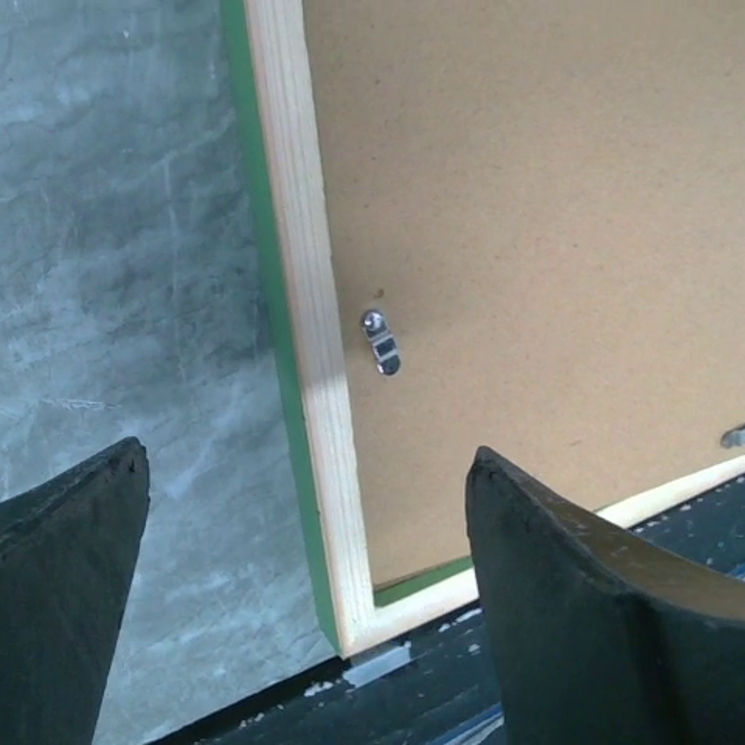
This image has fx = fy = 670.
Question: lateral delta fingertips to the small metal clip @ (376, 326)
Answer: 1.8 centimeters right

